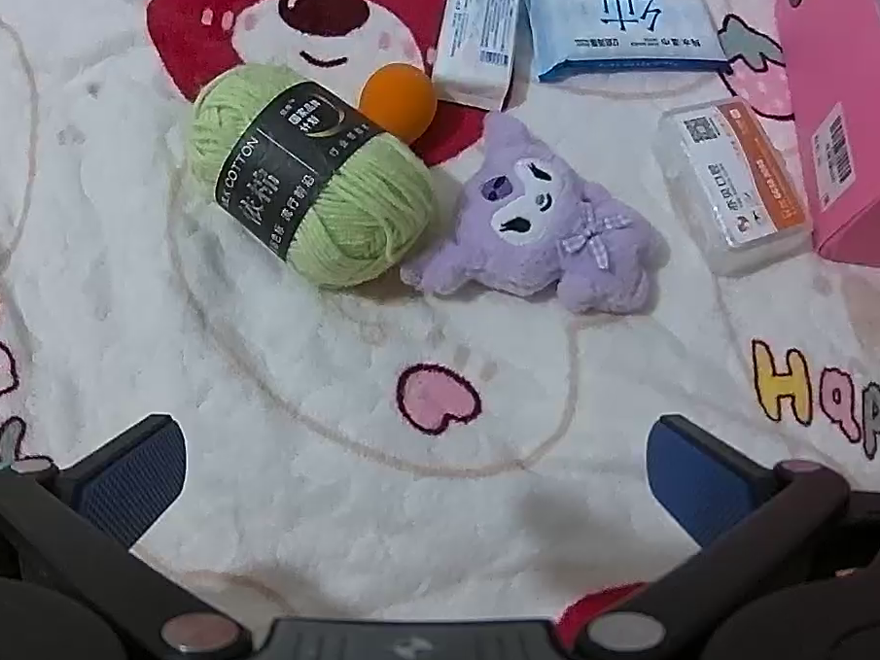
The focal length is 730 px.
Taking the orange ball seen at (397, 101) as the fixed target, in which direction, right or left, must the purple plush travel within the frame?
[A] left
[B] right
[A] left
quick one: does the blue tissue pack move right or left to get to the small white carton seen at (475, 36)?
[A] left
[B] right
[A] left
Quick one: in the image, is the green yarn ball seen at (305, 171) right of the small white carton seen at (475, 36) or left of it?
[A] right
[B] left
[B] left
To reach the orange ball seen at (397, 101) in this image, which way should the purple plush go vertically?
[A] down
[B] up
[B] up
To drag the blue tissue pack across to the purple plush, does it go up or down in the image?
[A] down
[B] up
[A] down
